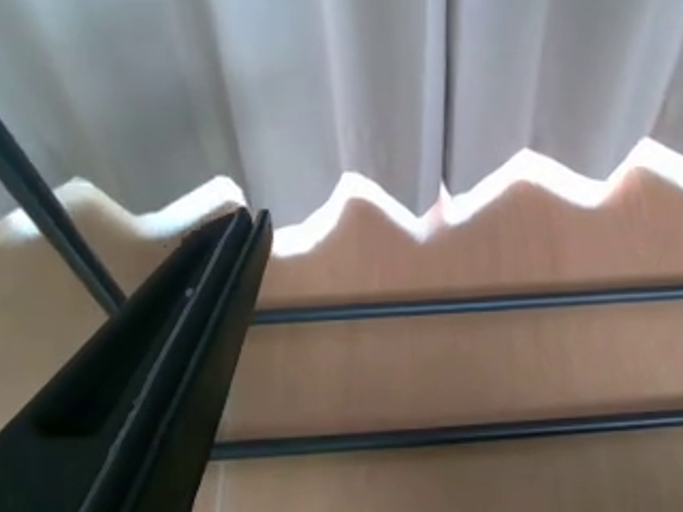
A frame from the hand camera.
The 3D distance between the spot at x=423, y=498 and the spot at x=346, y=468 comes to 0.093 m.
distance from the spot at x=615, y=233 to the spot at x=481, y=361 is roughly 0.274 m
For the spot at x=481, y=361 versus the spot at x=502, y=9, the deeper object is the spot at x=481, y=361.
